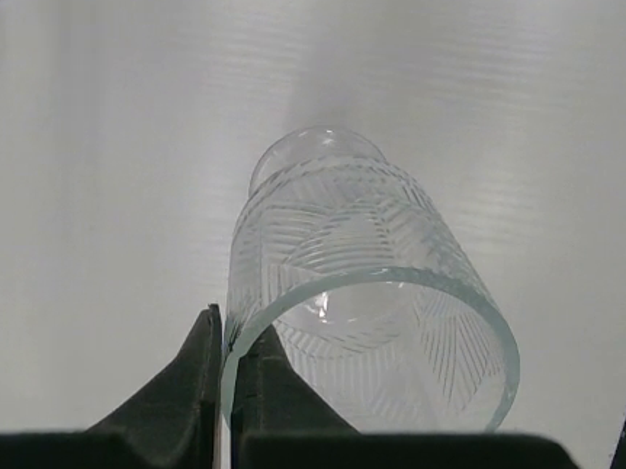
1. How far back from the lens is the spot at column 215, row 115?
The spot at column 215, row 115 is at a depth of 27.7 centimetres.
2. distance the spot at column 416, row 18 and the spot at column 145, row 212
In the real scene, the spot at column 416, row 18 and the spot at column 145, row 212 are separated by 16.0 centimetres, point to point.
3. So how far away from us is the spot at column 125, row 301 in this picture?
From the lens, the spot at column 125, row 301 is about 30.0 centimetres away.
4. what is distance of the spot at column 145, row 212 to the camera
Measured from the camera, the spot at column 145, row 212 is 28.9 centimetres away.
5. For this photo, is the spot at column 167, row 48 or the spot at column 39, row 410 closer to the camera?
Of the spot at column 167, row 48 and the spot at column 39, row 410, the camera is closer to the spot at column 167, row 48.
6. How far away from the viewer does the spot at column 160, row 21 sit?
The spot at column 160, row 21 lies at roughly 26.8 centimetres from the camera.
7. What depth does the camera see the spot at column 416, row 18 at?
The distance from the camera to the spot at column 416, row 18 is 26.4 centimetres.
8. If you measured straight from the spot at column 167, row 48 to the spot at column 215, row 115 with a ruler, what would you get?
A straight line from the spot at column 167, row 48 to the spot at column 215, row 115 would be 3.8 centimetres long.
